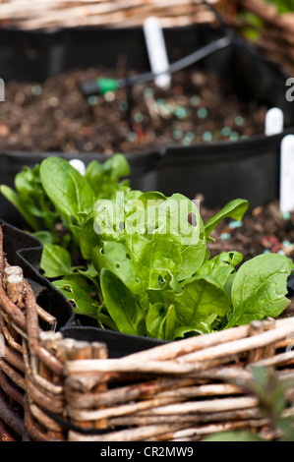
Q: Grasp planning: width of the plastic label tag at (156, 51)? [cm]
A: 2.2 cm or so.
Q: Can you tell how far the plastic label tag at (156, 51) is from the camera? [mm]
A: About 1221 mm from the camera.
